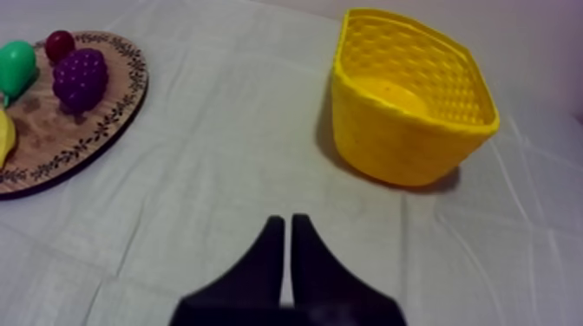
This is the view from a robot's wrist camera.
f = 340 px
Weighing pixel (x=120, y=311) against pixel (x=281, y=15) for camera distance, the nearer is pixel (x=120, y=311).
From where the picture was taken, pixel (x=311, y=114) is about 39.4cm away.
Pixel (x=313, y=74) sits 44.8cm from the camera.
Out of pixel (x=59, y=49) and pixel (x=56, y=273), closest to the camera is pixel (x=56, y=273).
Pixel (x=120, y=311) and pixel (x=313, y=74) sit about 36.7cm from each other.
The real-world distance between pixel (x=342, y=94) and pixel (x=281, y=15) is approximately 33.9cm.
